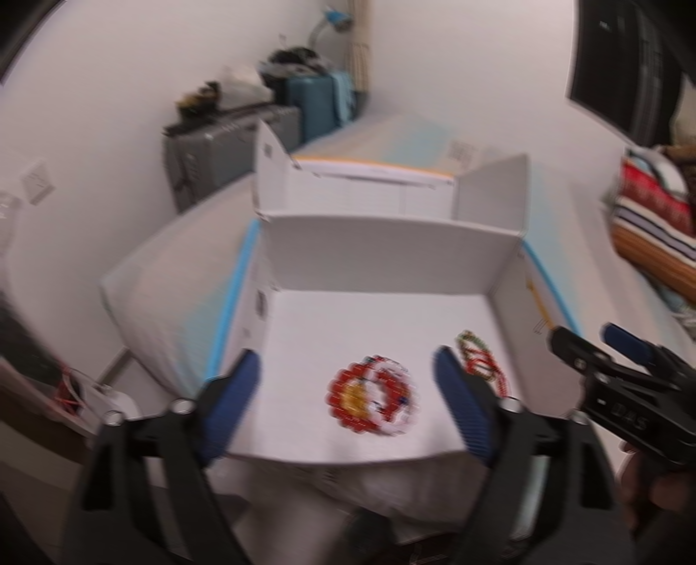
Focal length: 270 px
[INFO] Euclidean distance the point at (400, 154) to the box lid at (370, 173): 438 millimeters
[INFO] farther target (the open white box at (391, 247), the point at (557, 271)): the point at (557, 271)
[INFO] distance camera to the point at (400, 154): 822 millimeters
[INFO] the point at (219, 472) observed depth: 595 millimeters
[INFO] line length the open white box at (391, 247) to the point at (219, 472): 802 millimeters
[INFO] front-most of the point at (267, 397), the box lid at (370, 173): the point at (267, 397)
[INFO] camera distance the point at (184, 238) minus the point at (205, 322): 100 millimeters
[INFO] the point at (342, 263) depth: 324 millimeters
